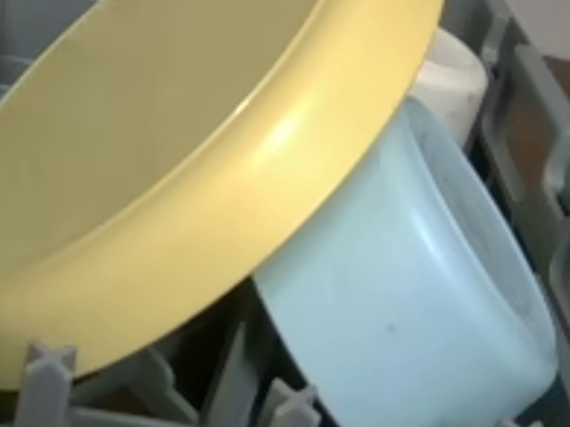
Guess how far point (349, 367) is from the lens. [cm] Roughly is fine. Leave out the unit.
24
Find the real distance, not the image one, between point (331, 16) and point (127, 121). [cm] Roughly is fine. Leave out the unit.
6
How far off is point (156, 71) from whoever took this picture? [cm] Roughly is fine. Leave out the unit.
26
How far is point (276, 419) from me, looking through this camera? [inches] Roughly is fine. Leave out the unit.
8
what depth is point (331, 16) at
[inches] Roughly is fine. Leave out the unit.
8
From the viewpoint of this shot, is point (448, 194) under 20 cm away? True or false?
False
